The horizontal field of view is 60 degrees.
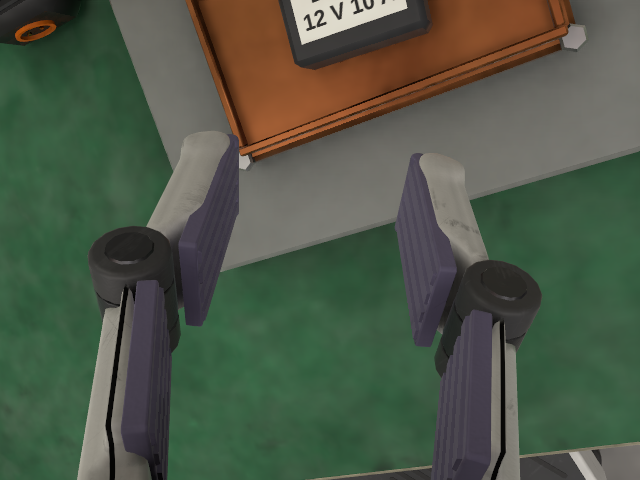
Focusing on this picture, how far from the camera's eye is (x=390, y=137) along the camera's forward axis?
0.325 m

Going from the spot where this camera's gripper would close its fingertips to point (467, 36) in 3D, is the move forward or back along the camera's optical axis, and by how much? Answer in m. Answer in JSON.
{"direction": "forward", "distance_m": 0.144}

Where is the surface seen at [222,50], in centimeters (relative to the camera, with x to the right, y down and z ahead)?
(-5.7, -11.1, 32.2)

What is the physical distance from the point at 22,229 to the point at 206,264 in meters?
0.424

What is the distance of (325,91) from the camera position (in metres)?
0.309

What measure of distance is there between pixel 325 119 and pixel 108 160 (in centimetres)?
20.6

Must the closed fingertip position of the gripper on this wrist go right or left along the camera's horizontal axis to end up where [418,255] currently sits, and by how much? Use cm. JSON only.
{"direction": "right", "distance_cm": 2.2}

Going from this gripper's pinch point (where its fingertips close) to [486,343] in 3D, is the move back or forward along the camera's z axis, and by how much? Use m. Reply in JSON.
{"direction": "back", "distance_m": 0.044}

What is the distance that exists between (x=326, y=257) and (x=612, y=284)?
0.597 ft

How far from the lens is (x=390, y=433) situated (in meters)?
0.404

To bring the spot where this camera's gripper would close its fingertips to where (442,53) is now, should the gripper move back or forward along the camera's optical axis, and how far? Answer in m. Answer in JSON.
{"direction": "forward", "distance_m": 0.149}

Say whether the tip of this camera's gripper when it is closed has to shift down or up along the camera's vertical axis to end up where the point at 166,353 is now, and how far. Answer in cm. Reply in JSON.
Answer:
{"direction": "down", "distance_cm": 2.7}

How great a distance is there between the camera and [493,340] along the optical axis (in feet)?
0.308

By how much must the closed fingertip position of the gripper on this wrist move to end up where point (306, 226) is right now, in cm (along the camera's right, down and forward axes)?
(-0.9, -0.2, 21.8)

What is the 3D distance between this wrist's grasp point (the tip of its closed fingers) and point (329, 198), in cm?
21.0

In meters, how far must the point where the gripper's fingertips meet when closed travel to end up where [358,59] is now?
0.188

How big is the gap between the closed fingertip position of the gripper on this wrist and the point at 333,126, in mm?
187

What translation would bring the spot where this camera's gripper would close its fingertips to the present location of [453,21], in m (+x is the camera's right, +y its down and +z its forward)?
(0.068, -0.105, 0.144)

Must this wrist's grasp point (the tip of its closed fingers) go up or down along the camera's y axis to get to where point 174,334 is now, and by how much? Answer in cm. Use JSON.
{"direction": "down", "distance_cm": 2.6}

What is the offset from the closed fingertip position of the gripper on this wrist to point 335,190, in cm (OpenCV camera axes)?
(1.0, -2.4, 20.7)
